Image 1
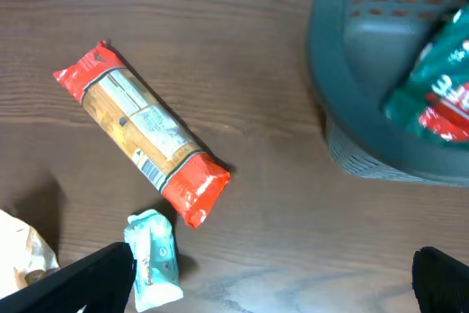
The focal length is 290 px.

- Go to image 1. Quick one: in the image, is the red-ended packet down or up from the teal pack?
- Up
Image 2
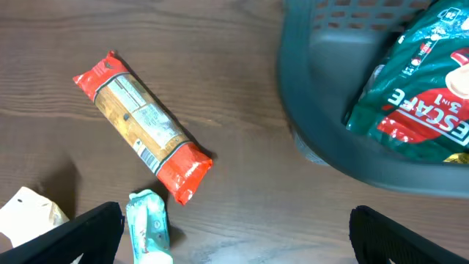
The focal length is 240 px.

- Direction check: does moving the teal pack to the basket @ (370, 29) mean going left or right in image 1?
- Right
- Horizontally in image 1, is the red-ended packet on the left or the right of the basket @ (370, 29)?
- Left
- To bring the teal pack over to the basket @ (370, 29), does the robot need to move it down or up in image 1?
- Up
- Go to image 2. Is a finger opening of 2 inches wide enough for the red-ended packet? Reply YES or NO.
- NO
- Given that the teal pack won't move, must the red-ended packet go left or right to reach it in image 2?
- Right
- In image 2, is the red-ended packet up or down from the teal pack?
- Down
